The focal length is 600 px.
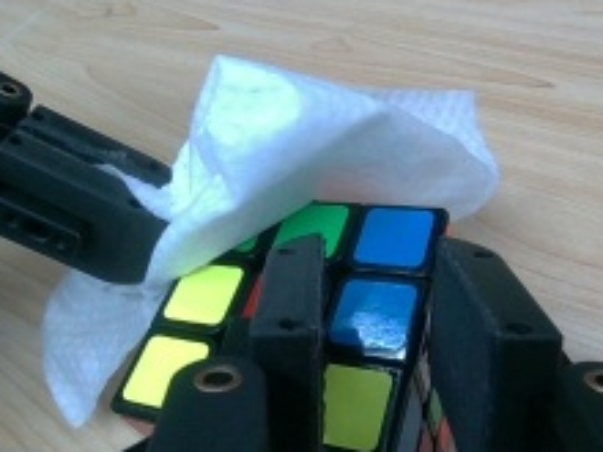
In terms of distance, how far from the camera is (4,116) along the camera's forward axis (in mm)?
136

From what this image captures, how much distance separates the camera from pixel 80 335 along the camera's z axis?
17.1cm

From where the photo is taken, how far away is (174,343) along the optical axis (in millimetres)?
102

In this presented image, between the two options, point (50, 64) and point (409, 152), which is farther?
point (50, 64)

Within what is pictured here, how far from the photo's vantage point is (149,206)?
0.389 feet

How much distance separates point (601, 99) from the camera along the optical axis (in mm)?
209

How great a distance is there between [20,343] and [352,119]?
163 mm

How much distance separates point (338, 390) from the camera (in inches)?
3.47

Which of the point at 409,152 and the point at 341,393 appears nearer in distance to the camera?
the point at 341,393

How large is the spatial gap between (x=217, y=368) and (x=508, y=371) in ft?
0.112

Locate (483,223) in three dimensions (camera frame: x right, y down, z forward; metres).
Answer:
(0.058, -0.001, 0.187)

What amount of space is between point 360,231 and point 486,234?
89 millimetres

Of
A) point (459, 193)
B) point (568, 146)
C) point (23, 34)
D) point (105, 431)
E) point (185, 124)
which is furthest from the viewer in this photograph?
point (23, 34)

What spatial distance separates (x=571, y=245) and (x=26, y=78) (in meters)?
0.306

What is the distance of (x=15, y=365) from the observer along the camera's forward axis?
0.669 feet

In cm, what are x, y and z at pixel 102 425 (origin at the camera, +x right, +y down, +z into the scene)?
(-6.0, 6.0, 17.7)

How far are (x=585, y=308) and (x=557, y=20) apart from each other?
0.460 ft

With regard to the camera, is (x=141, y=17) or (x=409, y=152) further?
(x=141, y=17)

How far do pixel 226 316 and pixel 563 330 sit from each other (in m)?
0.099

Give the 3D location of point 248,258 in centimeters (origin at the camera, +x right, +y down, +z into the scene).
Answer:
(-1.0, 0.6, 11.4)

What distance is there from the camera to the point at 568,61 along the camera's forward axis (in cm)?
22.7

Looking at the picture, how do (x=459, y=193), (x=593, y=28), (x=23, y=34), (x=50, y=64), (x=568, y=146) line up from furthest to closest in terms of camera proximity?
1. (x=23, y=34)
2. (x=50, y=64)
3. (x=593, y=28)
4. (x=568, y=146)
5. (x=459, y=193)

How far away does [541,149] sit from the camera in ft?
0.660
